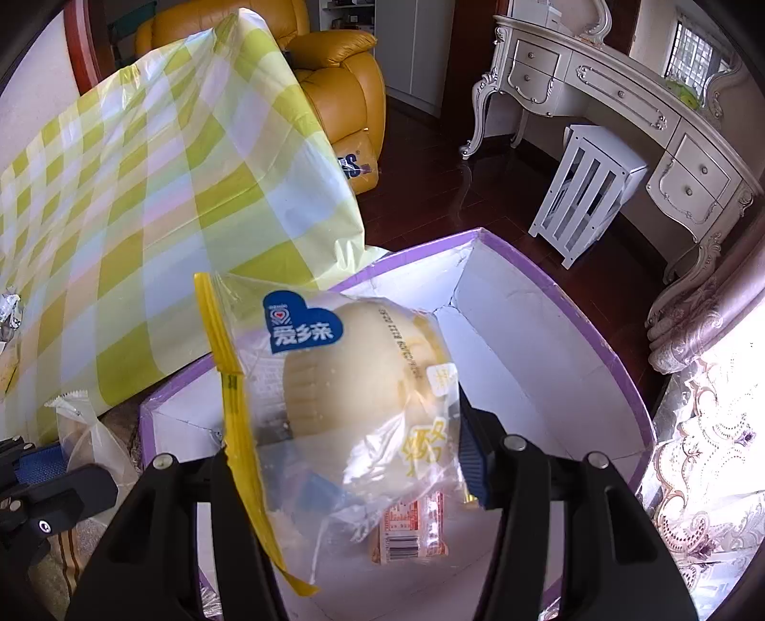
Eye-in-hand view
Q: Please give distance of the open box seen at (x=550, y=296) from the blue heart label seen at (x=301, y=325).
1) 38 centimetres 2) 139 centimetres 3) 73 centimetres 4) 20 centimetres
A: 4
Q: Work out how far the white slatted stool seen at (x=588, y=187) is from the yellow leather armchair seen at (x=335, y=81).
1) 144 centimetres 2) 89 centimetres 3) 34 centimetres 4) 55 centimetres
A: 2
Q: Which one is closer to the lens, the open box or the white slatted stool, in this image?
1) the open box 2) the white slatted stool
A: 1
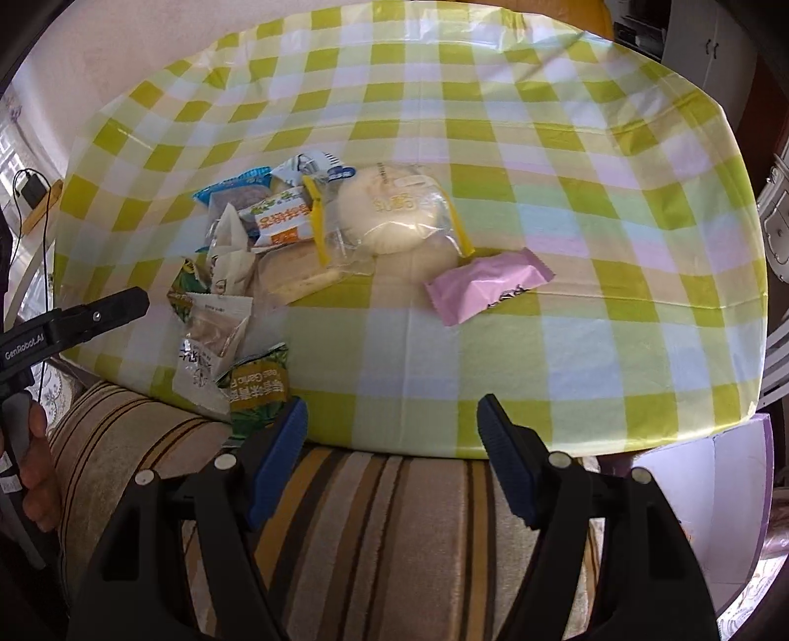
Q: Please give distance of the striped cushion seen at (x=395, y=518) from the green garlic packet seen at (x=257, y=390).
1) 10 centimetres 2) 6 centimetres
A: 1
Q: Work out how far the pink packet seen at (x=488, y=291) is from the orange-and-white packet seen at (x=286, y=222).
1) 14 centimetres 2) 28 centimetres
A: 1
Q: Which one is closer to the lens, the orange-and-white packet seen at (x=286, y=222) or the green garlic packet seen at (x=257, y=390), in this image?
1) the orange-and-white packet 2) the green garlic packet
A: 2
